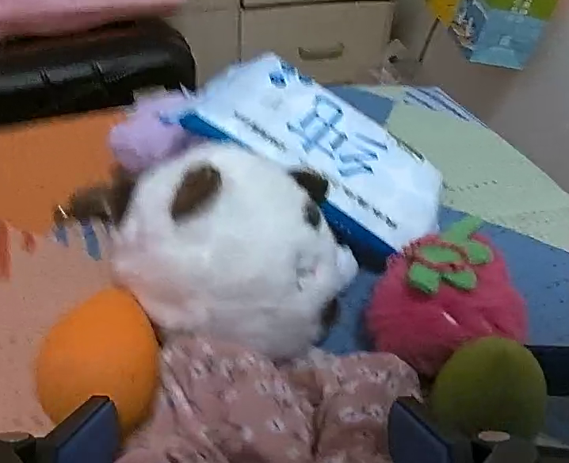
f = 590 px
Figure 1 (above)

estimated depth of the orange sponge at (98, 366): 16.6 cm
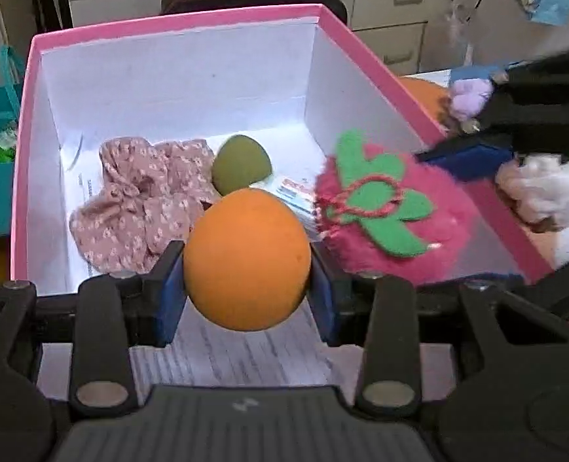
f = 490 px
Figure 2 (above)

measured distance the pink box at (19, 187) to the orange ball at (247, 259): 11.7 cm
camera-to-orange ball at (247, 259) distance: 13.6 cm
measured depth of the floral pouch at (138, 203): 28.5 cm
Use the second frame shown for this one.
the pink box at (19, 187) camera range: 18.7 cm
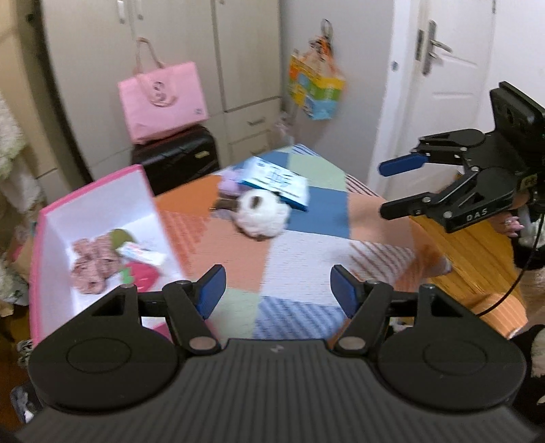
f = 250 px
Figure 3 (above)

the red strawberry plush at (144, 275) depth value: 30.2 cm
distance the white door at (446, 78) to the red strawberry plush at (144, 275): 124.0 cm
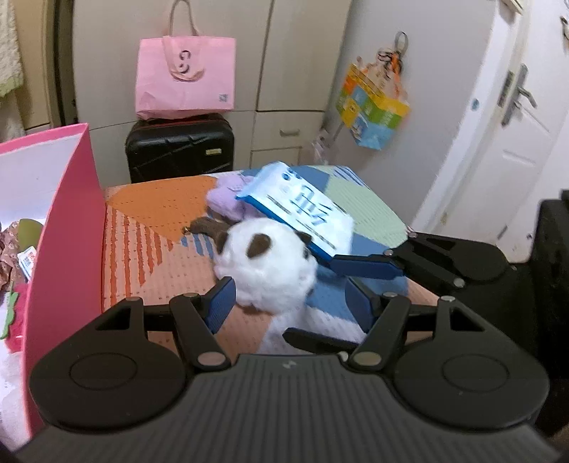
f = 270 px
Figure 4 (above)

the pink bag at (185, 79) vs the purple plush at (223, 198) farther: the pink bag
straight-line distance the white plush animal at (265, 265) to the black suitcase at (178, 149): 67.8 cm
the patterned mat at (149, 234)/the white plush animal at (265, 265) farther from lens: the patterned mat
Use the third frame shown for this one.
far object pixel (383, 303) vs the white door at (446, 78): the white door at (446, 78)
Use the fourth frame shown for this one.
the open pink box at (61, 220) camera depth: 12.1 cm
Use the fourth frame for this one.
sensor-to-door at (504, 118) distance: 56.0 cm
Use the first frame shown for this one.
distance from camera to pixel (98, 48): 79.1 cm
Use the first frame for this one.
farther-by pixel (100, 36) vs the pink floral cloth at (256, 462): 66.7 cm
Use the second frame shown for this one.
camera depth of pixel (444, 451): 5.2 cm
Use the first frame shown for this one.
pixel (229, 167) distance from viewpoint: 18.2 cm
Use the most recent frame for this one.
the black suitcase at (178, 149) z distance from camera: 72.9 cm
